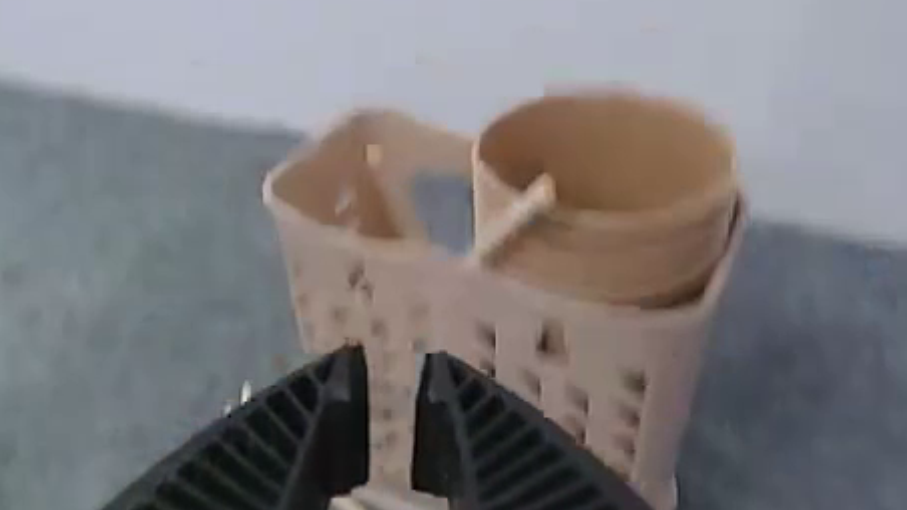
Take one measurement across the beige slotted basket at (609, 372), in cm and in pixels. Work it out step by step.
True size ≈ 14.4 cm
Edge pixels: (288, 273), (697, 373)
Size in pixels = √((697 - 288)² + (373 - 273)²) = 421 px
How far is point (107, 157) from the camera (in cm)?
58.6
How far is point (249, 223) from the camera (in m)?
0.53
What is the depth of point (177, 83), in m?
0.63
